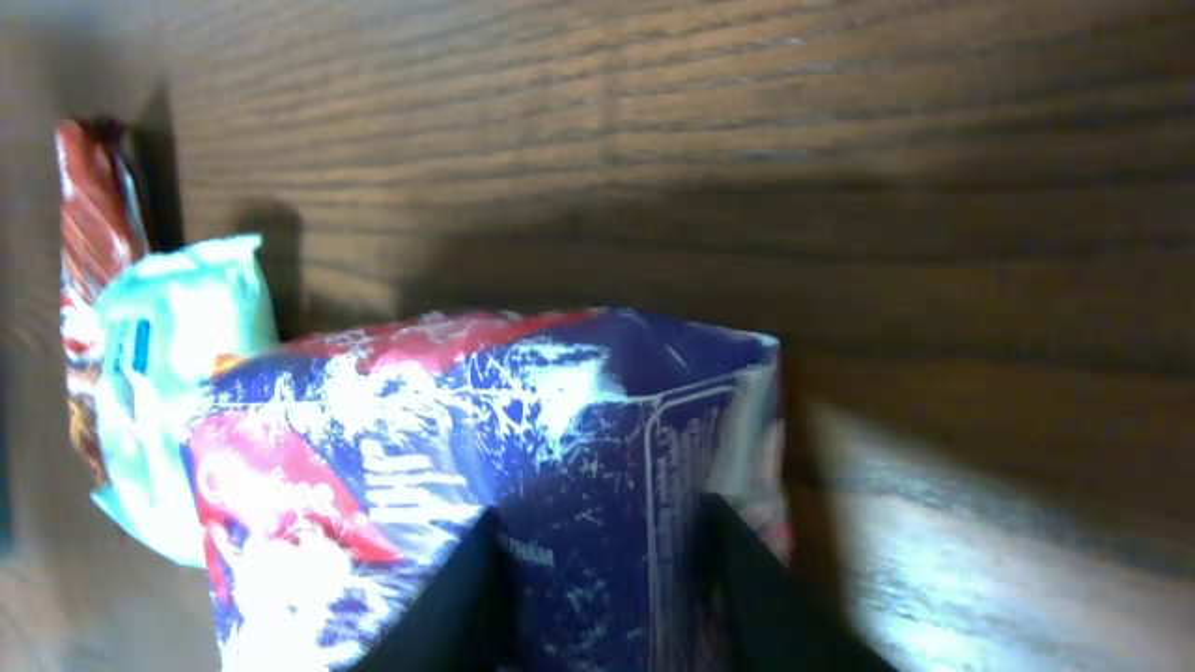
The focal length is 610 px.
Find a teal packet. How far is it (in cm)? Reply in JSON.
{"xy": [183, 308], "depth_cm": 19.2}
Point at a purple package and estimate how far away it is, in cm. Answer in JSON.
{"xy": [570, 419], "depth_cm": 7.5}
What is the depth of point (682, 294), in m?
0.128
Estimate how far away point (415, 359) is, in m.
0.090
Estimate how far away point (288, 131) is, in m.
0.205
